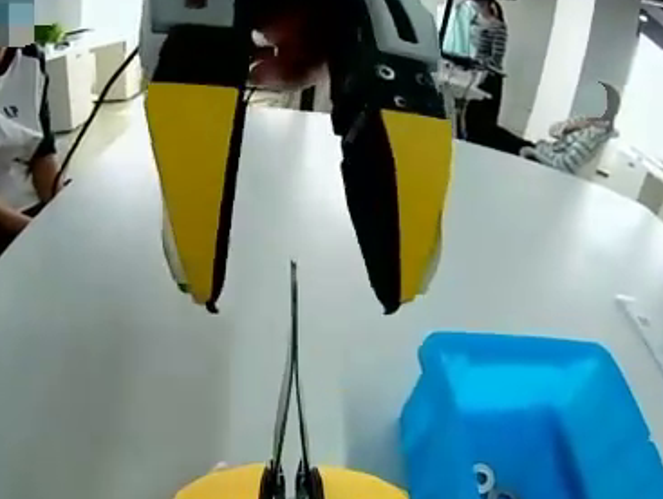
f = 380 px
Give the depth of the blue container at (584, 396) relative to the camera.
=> It's roughly 16.8 centimetres from the lens.
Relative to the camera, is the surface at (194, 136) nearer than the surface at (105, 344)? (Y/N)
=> Y.
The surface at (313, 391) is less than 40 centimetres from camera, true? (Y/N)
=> Y.
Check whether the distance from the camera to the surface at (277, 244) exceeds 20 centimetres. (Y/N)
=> Y.
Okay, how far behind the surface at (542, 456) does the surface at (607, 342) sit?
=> Something like 9.7 centimetres.
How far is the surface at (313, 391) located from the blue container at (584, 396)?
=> They're about 15.4 centimetres apart.
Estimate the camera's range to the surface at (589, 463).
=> That's 14.6 centimetres.
